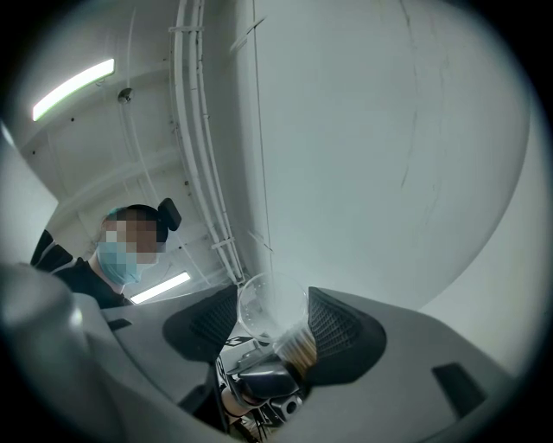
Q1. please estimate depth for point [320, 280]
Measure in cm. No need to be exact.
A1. 110 centimetres.

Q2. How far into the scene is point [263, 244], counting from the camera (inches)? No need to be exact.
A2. 73 inches.

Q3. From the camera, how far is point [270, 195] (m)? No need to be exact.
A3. 1.28 metres.

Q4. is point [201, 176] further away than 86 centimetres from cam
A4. Yes.

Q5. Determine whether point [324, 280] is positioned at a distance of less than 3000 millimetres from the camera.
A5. Yes.

